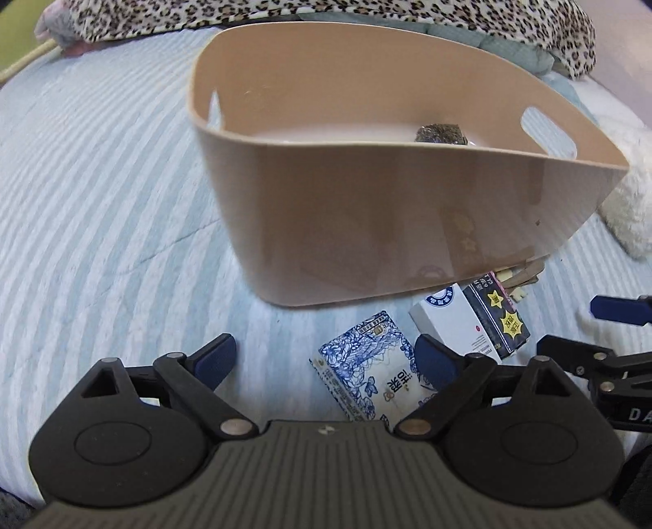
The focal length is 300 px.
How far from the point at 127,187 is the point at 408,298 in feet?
0.77

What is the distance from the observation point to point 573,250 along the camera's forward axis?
23.6cm

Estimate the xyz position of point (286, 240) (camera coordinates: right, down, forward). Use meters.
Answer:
(-0.015, -0.009, 0.113)

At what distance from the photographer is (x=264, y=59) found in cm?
20.3

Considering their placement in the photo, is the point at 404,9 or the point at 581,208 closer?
the point at 581,208

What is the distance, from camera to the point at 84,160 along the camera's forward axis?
0.722ft

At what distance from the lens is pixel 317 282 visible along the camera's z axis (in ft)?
0.48

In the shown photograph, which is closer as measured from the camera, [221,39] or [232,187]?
[232,187]

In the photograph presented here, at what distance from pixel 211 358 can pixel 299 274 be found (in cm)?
5.3

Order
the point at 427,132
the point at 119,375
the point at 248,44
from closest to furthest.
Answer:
the point at 119,375 < the point at 248,44 < the point at 427,132

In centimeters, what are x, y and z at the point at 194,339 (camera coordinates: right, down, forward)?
(-7.4, 4.1, 15.4)

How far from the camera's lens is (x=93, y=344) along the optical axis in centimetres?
13.9

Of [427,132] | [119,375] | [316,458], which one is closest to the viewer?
[316,458]

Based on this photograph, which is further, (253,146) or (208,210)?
(208,210)

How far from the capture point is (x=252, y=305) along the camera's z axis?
170 mm

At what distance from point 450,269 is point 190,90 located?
0.16 meters

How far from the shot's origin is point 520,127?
248mm

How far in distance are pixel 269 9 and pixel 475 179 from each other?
25.59 inches

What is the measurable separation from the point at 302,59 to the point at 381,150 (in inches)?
7.84

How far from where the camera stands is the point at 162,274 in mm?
172

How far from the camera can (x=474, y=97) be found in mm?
267

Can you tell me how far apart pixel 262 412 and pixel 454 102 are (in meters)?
0.33

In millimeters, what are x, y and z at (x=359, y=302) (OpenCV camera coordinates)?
(19, 22, 180)
